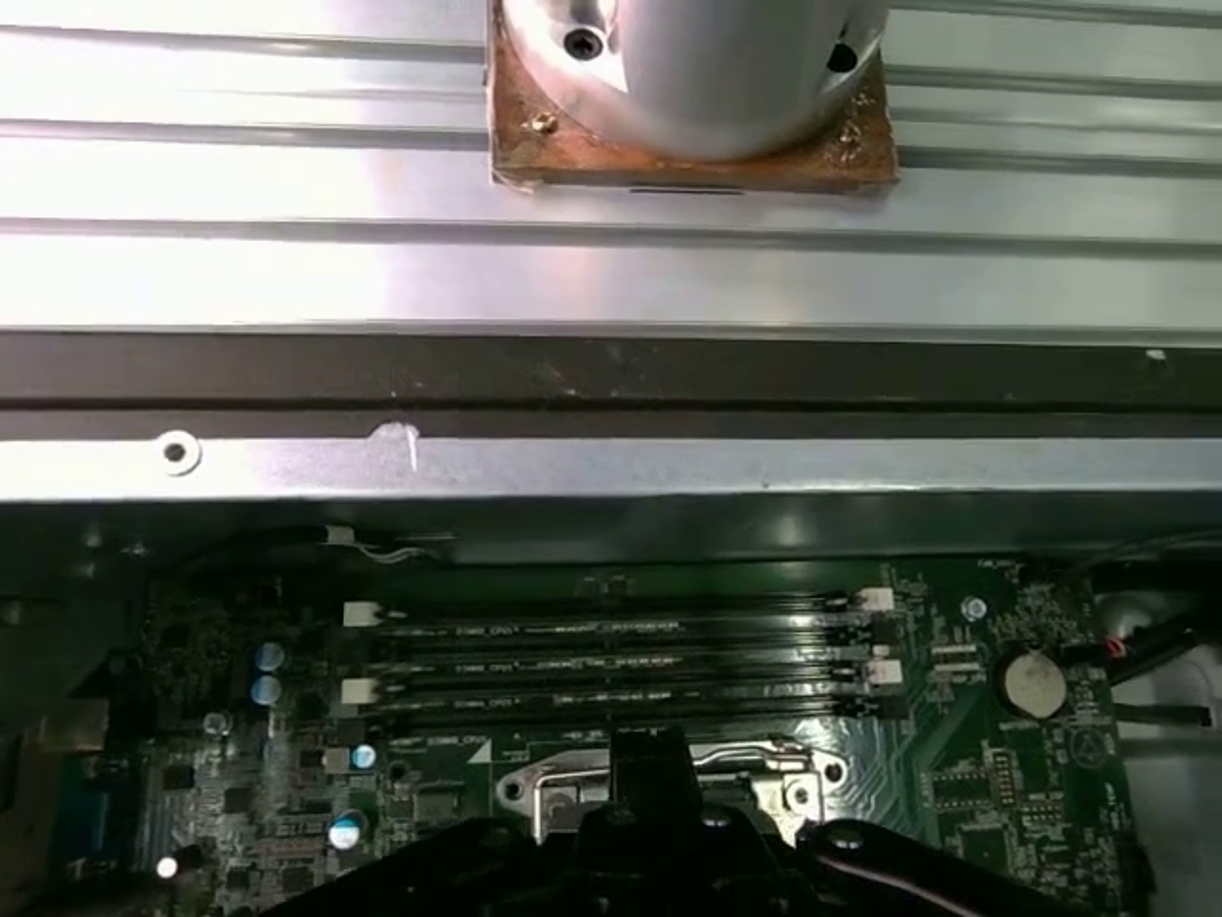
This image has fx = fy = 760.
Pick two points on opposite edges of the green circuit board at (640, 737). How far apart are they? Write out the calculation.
Physical size ≈ 28.5 cm
Endpoints: (161, 739), (1115, 737)
Size in the image = √((1115 − 161)² + (739 − 737)²) = 954 px
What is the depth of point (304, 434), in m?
0.082
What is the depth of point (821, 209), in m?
0.295
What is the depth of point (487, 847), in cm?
10.1
